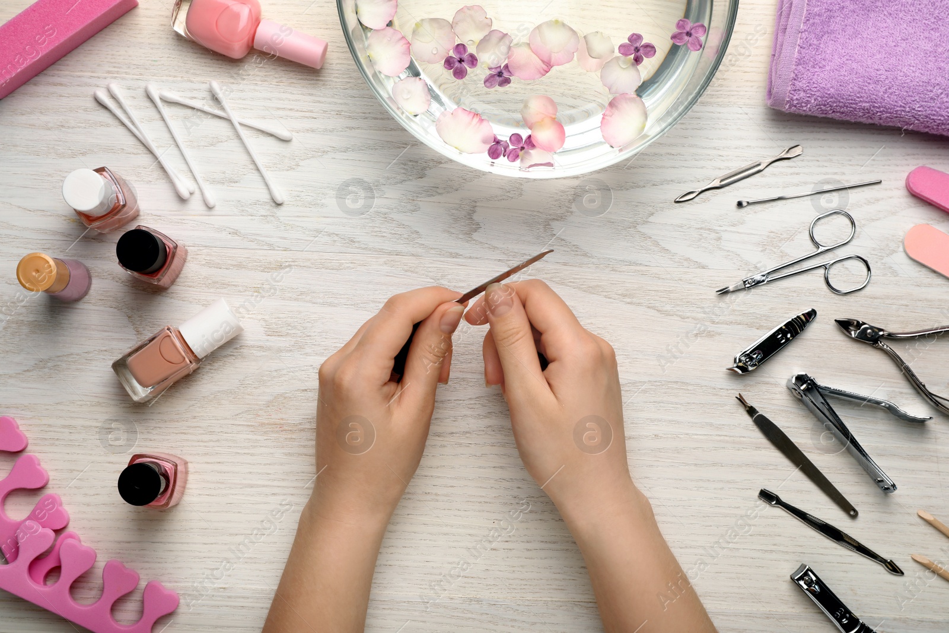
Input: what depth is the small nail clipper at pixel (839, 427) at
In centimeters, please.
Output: The small nail clipper at pixel (839, 427) sits about 38.3 centimeters away.
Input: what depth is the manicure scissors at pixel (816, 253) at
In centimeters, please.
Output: The manicure scissors at pixel (816, 253) sits about 39.2 centimeters away.
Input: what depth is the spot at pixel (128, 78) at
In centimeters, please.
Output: The spot at pixel (128, 78) sits about 39.5 centimeters away.
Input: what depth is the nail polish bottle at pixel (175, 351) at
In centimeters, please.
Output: The nail polish bottle at pixel (175, 351) sits about 37.5 centimeters away.
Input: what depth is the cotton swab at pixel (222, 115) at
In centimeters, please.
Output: The cotton swab at pixel (222, 115) sits about 39.3 centimeters away.
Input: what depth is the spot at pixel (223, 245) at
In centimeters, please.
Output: The spot at pixel (223, 245) sits about 39.5 centimeters away.
